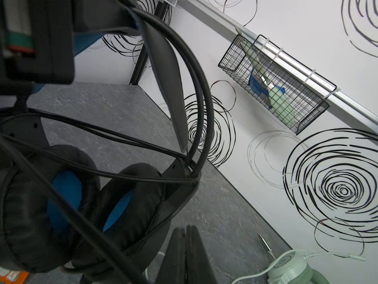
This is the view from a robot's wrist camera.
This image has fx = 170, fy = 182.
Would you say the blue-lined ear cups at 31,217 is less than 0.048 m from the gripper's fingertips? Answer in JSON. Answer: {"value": false}
